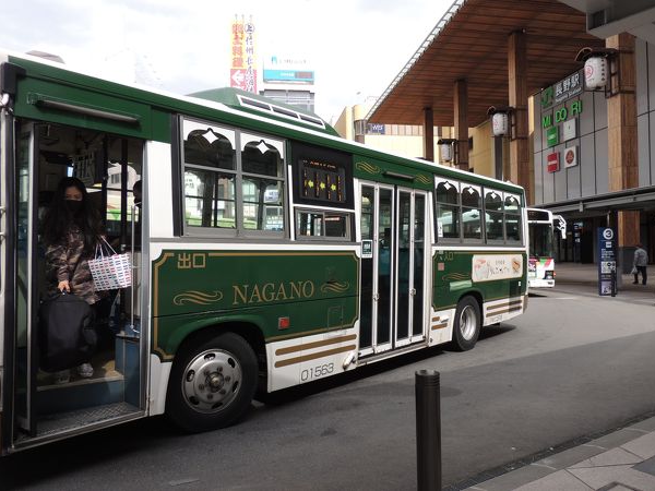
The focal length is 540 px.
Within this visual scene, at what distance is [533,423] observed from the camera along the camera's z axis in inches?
205

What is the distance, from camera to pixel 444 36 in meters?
28.4

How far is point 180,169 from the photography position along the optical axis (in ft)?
14.9

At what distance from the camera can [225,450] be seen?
4515mm

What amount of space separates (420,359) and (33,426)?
5.73 meters

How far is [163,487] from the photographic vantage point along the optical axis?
3839 millimetres

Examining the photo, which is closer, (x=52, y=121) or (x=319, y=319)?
(x=52, y=121)

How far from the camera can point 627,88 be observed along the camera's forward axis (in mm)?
24333

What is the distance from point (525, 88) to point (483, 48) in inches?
132

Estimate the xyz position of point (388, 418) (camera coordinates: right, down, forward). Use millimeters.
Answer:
(607, 1731, 5352)

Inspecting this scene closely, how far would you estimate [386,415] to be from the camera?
5.46 metres

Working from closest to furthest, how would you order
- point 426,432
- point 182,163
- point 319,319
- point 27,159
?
point 426,432, point 27,159, point 182,163, point 319,319

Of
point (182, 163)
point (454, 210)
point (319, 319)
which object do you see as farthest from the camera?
point (454, 210)

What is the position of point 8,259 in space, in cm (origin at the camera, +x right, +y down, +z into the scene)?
(-210, 9, 356)

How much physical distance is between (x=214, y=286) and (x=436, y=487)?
8.18ft

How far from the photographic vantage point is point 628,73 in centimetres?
2413

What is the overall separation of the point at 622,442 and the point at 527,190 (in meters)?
33.2

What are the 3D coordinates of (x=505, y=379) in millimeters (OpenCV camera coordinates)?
(2321, 1739, 6937)

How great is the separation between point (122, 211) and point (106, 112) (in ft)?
4.48

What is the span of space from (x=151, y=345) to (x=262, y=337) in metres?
1.20

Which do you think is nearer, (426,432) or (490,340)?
(426,432)

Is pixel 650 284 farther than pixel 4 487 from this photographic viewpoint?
Yes

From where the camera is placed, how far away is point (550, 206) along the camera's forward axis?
70.0 feet
